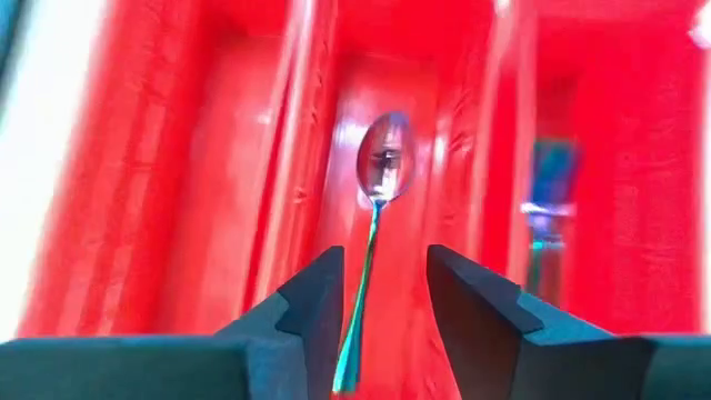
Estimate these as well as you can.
Prompt: By how much should the gripper move forward to bring its tips level with the spoon at (382, 161)?
Response: The remaining forward travel before the fingers are even with the spoon at (382, 161) is 0.16 m.

